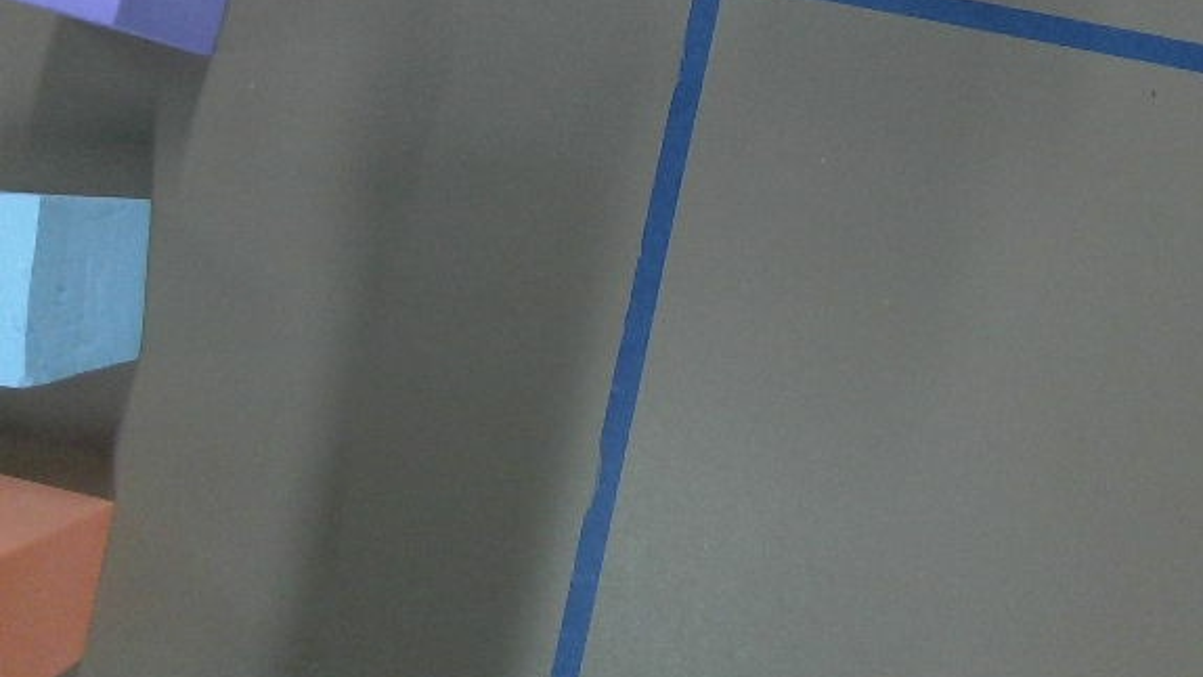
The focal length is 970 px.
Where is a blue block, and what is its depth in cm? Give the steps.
Position in the image: (63, 288)
Opposite edges: (75, 198), (75, 374)
Size in the image = 374 - 198 = 176 px
Real size ≈ 6.0 cm
Depth = focal length × real size / size in the image = 970 × 6.0 / 176 = 33.1 cm
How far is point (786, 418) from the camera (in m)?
0.354
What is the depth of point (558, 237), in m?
0.359
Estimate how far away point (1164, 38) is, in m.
0.351
